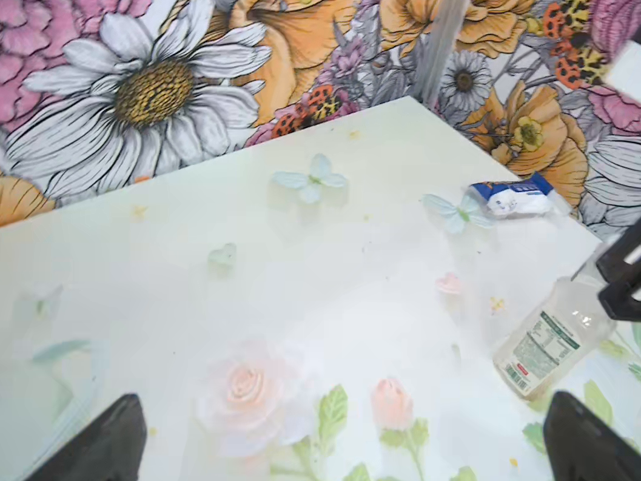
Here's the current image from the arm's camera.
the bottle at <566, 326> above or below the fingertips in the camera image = above
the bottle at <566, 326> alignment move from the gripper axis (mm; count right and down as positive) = [+200, +190]
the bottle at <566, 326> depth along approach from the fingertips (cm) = 21.9
